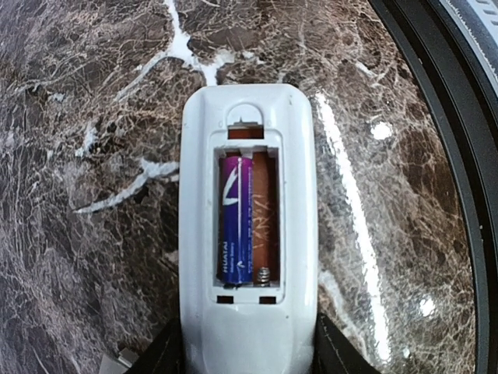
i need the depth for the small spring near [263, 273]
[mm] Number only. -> 83
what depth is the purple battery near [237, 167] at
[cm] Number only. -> 8.8
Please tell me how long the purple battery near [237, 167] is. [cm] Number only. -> 4.1
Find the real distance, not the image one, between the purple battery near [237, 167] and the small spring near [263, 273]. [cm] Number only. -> 3.5
